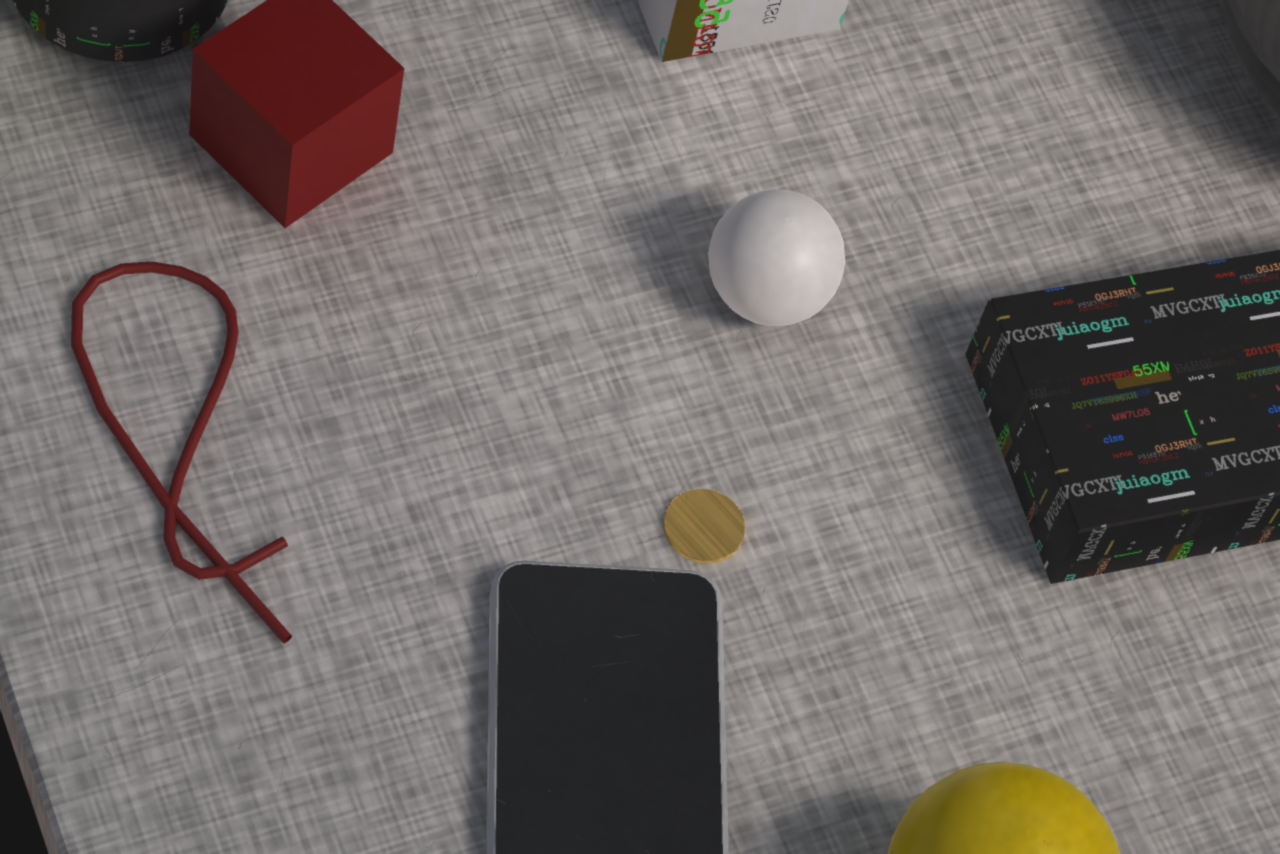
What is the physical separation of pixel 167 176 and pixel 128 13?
5.2 centimetres

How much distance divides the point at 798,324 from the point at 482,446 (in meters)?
0.113

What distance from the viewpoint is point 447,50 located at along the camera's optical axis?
110.2 cm

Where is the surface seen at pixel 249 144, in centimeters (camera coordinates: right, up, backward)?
(-12.1, 8.8, -104.1)

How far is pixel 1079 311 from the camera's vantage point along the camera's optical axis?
104.3cm

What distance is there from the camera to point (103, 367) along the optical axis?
1024 mm

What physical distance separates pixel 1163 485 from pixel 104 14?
1.179 ft

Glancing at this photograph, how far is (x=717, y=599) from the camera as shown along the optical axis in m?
1.004

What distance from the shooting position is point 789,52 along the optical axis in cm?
112.1

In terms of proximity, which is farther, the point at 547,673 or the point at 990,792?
the point at 547,673

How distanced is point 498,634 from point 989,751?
0.150 meters

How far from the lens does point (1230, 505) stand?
1.017m

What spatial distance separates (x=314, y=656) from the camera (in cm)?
98.5

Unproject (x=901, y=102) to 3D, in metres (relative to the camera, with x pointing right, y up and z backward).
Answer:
(0.087, 0.108, -1.117)

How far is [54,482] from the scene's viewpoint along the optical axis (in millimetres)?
1002

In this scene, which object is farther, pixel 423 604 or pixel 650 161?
pixel 650 161
